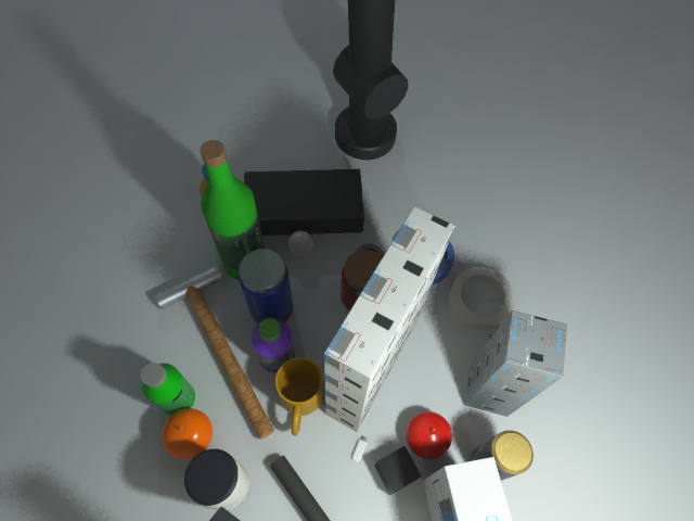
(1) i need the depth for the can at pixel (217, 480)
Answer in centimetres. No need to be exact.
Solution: About 66 centimeters.
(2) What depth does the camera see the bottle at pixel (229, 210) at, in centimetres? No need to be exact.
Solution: About 74 centimeters.
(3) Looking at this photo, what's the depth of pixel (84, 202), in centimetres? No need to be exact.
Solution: About 99 centimeters.
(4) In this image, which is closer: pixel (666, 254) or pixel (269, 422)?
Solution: Pixel (269, 422).
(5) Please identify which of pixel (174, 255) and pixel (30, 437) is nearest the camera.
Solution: Pixel (30, 437).
